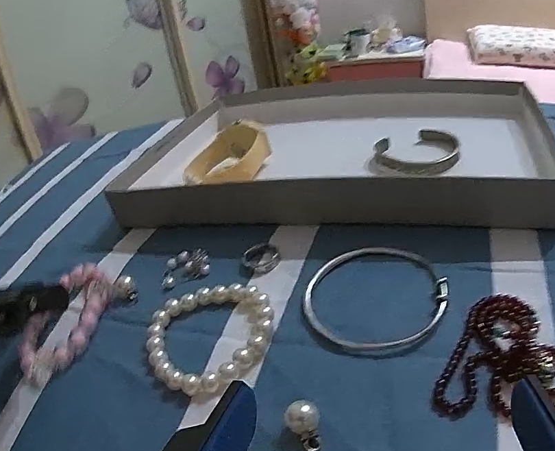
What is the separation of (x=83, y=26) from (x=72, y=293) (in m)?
1.219

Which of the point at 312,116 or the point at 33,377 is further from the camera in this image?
the point at 312,116

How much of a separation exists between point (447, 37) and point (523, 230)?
2.050 metres

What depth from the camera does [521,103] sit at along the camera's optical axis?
0.340 m

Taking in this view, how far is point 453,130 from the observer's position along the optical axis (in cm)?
34.1

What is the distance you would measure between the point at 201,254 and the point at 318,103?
234 millimetres

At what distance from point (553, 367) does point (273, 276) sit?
0.498ft

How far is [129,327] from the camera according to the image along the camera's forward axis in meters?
0.230

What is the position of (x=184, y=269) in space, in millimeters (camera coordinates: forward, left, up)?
(264, 60, -26)

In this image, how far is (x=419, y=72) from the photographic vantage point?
1788 mm

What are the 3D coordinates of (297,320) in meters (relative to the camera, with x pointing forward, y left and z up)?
(0.202, -0.009, -0.046)

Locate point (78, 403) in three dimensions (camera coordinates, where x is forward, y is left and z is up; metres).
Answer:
(0.192, 0.111, -0.087)

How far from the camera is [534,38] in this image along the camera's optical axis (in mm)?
1496

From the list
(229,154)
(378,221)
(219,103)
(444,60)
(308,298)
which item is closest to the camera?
(308,298)

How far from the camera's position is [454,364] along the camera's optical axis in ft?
0.508

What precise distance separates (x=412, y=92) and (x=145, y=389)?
34.9 centimetres

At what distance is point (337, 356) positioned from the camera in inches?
6.98

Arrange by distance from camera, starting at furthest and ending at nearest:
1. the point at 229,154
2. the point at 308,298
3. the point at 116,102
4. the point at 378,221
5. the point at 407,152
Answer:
the point at 116,102 > the point at 229,154 > the point at 407,152 > the point at 378,221 > the point at 308,298

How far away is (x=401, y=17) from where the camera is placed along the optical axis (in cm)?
198.6

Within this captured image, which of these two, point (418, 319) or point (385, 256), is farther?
point (385, 256)

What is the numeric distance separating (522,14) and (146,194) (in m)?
2.122

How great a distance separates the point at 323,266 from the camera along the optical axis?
0.746ft

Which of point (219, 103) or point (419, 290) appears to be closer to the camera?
point (419, 290)
